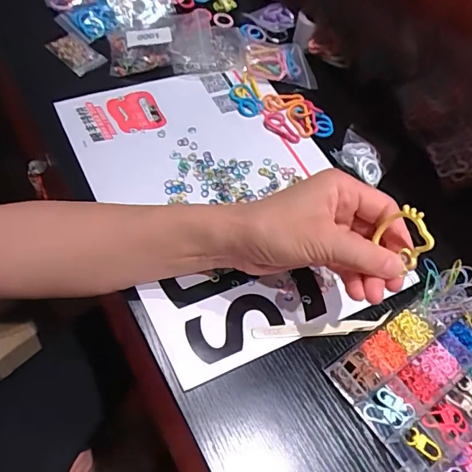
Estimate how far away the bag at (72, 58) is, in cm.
49.4
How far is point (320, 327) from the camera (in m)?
0.357
